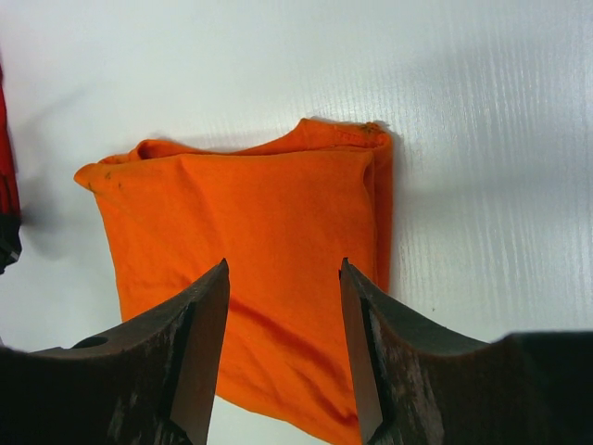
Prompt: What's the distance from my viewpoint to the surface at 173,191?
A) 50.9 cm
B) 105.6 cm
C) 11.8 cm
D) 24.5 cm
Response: D) 24.5 cm

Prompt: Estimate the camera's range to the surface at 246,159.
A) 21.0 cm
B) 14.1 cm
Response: A) 21.0 cm

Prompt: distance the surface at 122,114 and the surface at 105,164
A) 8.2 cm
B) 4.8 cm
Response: B) 4.8 cm

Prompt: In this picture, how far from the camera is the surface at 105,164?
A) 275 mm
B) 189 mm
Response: A) 275 mm

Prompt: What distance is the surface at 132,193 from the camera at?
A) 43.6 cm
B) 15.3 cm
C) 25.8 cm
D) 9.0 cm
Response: C) 25.8 cm

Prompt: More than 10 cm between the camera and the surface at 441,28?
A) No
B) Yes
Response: B) Yes

